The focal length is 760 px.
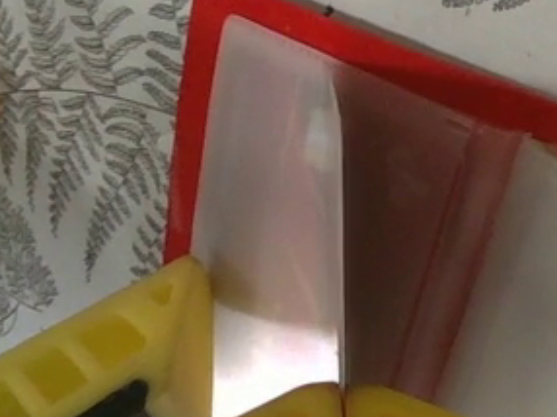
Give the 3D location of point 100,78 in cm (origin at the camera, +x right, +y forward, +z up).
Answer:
(-4.4, 19.2, 3.3)

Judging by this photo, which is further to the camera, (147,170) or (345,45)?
(147,170)

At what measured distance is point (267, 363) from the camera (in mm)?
161

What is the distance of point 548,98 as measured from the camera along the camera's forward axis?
113 mm

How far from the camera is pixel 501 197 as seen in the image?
0.119 m

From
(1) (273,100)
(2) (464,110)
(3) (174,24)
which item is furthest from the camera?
(3) (174,24)

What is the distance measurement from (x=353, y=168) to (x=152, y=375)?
5.0 centimetres

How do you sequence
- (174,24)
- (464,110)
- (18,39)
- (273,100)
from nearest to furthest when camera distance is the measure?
(464,110)
(273,100)
(174,24)
(18,39)

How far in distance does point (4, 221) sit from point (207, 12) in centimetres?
11.7

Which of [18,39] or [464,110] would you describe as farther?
[18,39]

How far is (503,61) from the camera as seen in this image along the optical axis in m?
0.117

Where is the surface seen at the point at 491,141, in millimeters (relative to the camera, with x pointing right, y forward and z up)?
(34, 117, 11)

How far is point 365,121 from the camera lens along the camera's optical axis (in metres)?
0.132

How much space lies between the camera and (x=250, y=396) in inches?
6.57

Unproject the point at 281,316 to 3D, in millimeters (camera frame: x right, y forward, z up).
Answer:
(1, 155, -21)

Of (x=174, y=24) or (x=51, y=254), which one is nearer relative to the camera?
(x=174, y=24)

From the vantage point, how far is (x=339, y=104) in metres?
0.134

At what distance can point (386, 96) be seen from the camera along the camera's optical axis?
0.127m

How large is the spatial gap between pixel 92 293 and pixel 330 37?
111mm

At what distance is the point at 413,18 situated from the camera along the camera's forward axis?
12.7cm

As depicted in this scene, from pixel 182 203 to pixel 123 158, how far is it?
0.028 metres

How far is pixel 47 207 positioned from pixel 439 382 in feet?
0.425

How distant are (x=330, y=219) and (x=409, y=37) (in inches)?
1.43
